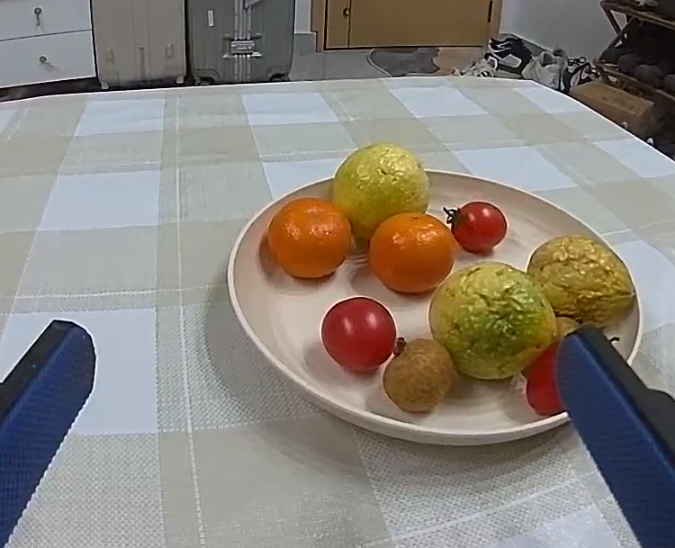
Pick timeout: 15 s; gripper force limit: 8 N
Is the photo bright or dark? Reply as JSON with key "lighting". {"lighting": "bright"}
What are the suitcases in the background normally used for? Carrying belongings when travelling
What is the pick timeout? 15 s
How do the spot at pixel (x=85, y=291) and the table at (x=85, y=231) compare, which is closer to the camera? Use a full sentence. Weighing the spot at pixel (x=85, y=291) against the table at (x=85, y=231) for camera distance, the nearer is the spot at pixel (x=85, y=291).
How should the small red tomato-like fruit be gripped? Grip it gently with light, even pressure so the skin doesn't split.
